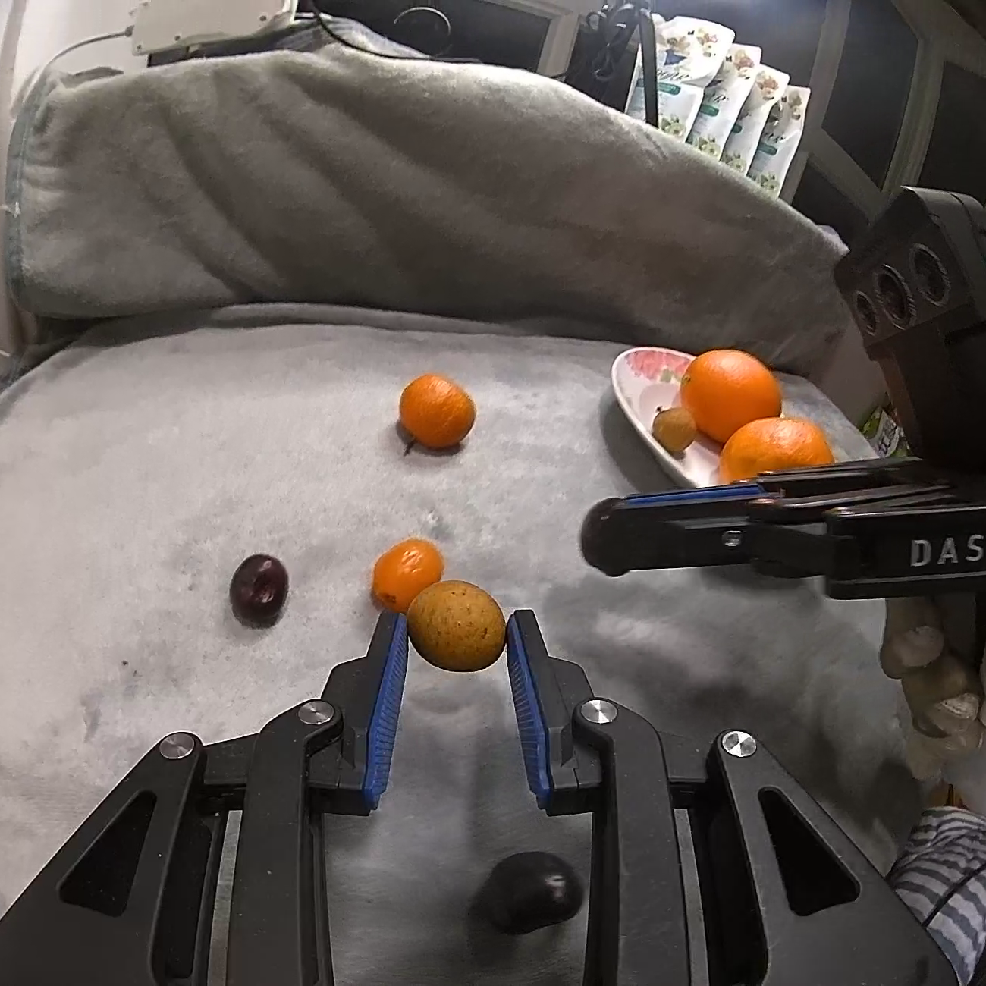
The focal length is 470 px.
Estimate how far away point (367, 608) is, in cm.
16.3
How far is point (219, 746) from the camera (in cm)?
7.0
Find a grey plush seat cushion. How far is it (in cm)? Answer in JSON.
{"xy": [68, 628], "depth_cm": 12.3}
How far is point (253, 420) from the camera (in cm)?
21.8
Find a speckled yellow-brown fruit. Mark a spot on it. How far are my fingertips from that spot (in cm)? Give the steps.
Where the fingertips would meet: pixel (456, 625), depth ≈ 13.1 cm
Speckled yellow-brown fruit: pixel (456, 624), depth ≈ 11.5 cm
Ahead = object depth − fingertip depth = 11.5 − 13.1 = -1.6 cm
Right of the fingertips ≈ 0.0 cm
Down from the fingertips ≈ -0.4 cm
Straight-line distance = √(ahead² + right² + down²) = √((-1.6)² + 0.0² + (-0.4)²) = 1.6 cm
